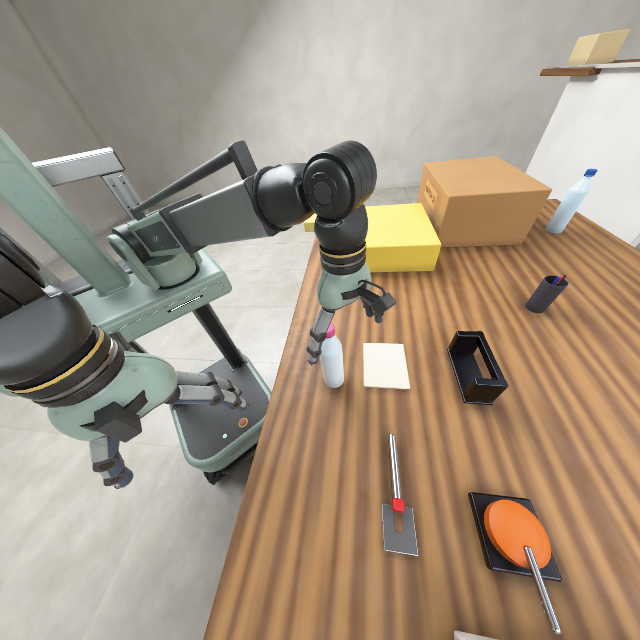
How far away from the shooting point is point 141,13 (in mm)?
2856

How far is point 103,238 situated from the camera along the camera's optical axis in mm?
3750

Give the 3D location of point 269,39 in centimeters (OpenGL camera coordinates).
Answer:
(-64.0, 355.8, -288.6)

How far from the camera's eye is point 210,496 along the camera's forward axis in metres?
1.156

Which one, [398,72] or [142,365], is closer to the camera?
[142,365]

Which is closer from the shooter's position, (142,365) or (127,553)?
(142,365)

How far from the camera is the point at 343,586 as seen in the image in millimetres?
409

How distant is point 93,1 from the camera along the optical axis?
9.289ft

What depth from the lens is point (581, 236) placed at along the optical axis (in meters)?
1.063

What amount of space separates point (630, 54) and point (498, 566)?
532.3 centimetres

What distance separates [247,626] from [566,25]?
17.287ft

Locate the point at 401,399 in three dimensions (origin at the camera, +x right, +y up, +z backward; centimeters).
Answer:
(22.5, -22.0, -62.9)

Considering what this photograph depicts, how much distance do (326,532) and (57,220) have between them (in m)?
0.943

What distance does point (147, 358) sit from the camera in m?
0.209

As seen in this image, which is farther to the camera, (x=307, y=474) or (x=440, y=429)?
(x=440, y=429)

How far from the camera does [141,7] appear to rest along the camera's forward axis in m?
2.821

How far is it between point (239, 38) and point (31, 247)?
3.934m

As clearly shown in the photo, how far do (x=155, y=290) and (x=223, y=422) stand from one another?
76.2 centimetres

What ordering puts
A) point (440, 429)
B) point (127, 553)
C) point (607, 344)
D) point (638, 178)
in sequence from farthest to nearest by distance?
point (638, 178)
point (127, 553)
point (607, 344)
point (440, 429)

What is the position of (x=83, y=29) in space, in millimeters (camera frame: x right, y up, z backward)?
(-3131, 3846, -3012)

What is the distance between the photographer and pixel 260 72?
10.193 ft

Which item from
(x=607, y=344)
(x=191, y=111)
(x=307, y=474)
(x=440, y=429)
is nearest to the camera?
(x=307, y=474)

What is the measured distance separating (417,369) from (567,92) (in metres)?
2.734
